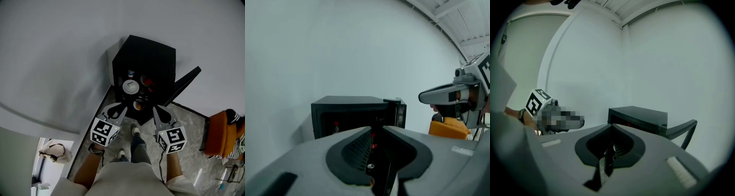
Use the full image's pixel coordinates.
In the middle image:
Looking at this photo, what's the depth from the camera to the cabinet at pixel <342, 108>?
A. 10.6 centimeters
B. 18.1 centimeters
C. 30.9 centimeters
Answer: C
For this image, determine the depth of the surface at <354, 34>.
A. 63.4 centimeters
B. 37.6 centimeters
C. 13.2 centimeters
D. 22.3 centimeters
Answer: A
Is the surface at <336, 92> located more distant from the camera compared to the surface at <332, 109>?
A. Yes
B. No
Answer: A
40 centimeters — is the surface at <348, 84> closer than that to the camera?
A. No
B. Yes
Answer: A
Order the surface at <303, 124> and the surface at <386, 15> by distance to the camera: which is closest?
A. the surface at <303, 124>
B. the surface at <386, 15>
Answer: A
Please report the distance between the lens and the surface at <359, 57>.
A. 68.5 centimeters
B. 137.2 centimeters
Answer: A
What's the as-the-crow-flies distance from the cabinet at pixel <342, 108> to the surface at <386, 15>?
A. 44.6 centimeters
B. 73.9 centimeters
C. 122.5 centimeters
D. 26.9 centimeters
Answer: C
